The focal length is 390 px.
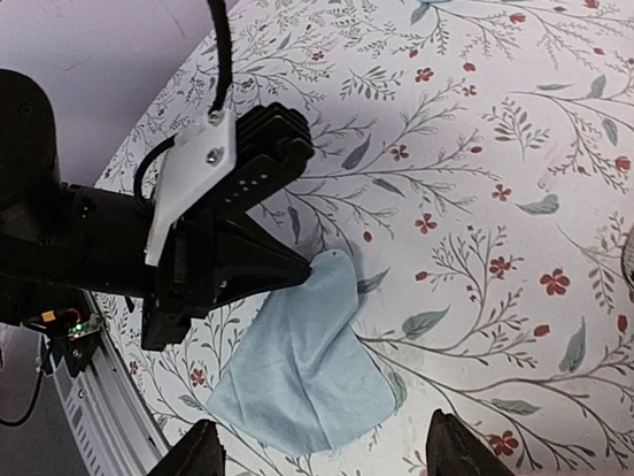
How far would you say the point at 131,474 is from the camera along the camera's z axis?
11.55 inches

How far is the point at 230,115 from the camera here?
0.162m

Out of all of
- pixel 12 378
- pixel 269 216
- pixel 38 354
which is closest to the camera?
pixel 269 216

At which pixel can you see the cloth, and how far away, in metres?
(307, 367), 0.254 metres

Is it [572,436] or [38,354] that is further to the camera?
[38,354]

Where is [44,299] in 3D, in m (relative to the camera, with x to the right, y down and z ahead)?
(-0.326, 0.074, 0.387)

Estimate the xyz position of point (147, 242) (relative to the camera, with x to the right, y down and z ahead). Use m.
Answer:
(-0.082, 0.002, 0.179)

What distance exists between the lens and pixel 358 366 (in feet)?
0.785

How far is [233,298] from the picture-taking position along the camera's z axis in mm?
243

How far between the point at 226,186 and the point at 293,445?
0.179m

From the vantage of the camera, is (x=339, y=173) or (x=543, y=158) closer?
(x=543, y=158)

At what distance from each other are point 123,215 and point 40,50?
1.573ft

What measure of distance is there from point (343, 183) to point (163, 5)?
1.604 ft

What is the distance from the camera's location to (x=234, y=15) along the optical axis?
20.54 inches

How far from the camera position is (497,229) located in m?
0.227

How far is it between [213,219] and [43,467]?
0.466m

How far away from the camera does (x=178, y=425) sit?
289 millimetres

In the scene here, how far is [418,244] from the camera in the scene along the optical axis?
250 mm
